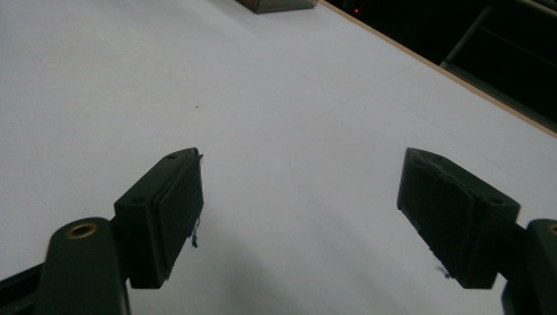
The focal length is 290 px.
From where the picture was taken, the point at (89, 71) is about 0.190 m away.
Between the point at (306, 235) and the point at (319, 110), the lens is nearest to the point at (306, 235).
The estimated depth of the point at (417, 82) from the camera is 0.340 m.
